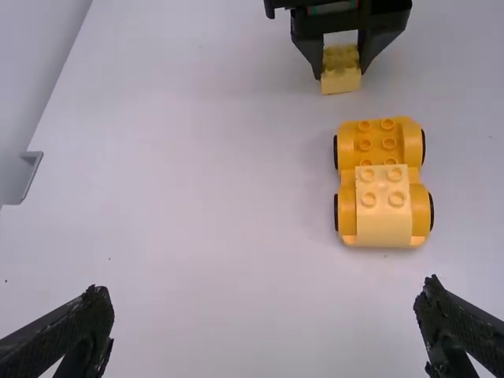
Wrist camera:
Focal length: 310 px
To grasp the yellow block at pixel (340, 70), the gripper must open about 0.029 m.
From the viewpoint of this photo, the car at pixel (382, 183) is 0.190 m away.
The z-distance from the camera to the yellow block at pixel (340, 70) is 0.252 m.
